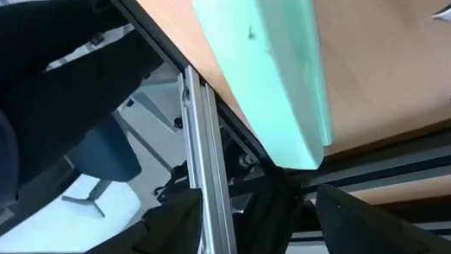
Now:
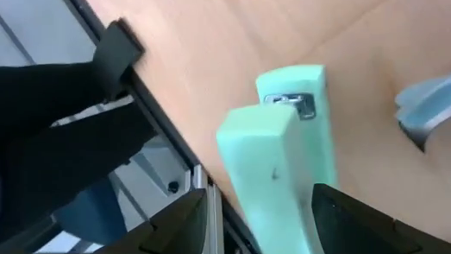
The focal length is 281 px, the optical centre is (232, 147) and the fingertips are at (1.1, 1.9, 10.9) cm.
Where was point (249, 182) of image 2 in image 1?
[227, 46]
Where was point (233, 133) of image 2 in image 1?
out of view
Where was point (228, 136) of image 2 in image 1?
out of view
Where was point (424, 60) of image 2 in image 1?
out of view
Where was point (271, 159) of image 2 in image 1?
[245, 16]
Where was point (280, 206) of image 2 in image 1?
[259, 69]
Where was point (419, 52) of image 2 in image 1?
out of view
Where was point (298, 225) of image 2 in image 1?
[279, 88]
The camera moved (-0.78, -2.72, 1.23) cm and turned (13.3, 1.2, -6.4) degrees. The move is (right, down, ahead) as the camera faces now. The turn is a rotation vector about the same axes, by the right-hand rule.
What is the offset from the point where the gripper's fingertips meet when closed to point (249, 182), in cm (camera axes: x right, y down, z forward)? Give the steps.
Match in image 1: (227, 46)
Lens distortion: small
With the camera's turn undone = (227, 46) rotated by (-13.3, -1.2, 6.4) degrees = (229, 115)
Disparity in y = 115 - 182 = -67 px
Pixels from centre = 115 - 147 = -32 px
Depth = (focal length · move down - pixels from centre · move ahead) / disparity = (281 · (-2.72) - (-32) · 1.23) / (-67) = (-764.32 - (-39.36)) / (-67) = -724.96 / (-67) = 10.8 cm
Right of the camera = (x - centre x) · depth / focal length = (249 - 232) · 10.8 / 281 = 0.7 cm
Down from the camera = (y - centre y) · depth / focal length = (182 - 147) · 10.8 / 281 = 1.3 cm
Offset = (right, down, depth) - fingertips = (0.7, 1.3, 10.8) - (1.1, 1.9, 10.9) = (-0.4, -0.6, -0.1) cm
Between the fingers? yes
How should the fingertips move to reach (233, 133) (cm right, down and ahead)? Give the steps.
Match in image 1: out of view, so can't triangulate
Depth ≈ 10.1 cm
Right of the camera = (x - centre x) · depth / focal length = (233 - 232) · 10.1 / 281 = 0.0 cm
Down from the camera = (y - centre y) · depth / focal length = (133 - 147) · 10.1 / 281 = -0.5 cm
Offset = (right, down, depth) - fingertips = (0.0, -0.5, 10.1) - (1.1, 1.9, 10.9) = (-1.1, -2.4, -0.8) cm
Between the fingers? no
